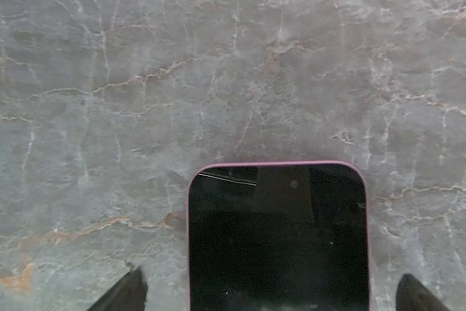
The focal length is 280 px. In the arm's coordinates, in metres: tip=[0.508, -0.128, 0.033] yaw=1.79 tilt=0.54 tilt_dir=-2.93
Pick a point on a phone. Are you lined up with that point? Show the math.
Phone: at (277, 219)
Spot straight below the gripper: (268, 268)
Offset right in the image ≈ 0.003 m
Offset up in the image ≈ 0.018 m
Image right, in the arm's axes = (cos(yaw), sin(yaw)) = (cos(1.79), sin(1.79)) = (-0.217, 0.976)
Image up, in the arm's axes = (-sin(yaw), cos(yaw)) = (-0.976, -0.217)
Move = offset right * image right + offset up * image up = 0.003 * (-0.217, 0.976) + 0.018 * (-0.976, -0.217) = (-0.018, -0.001) m
Target = tip + move = (0.508, -0.128) + (-0.018, -0.001) = (0.490, -0.129) m
Length of the move = sqrt((-0.018)^2 + (-0.001)^2) = 0.018 m
Lined up (within 0.02 m)? 0.018 < 0.02, so yes
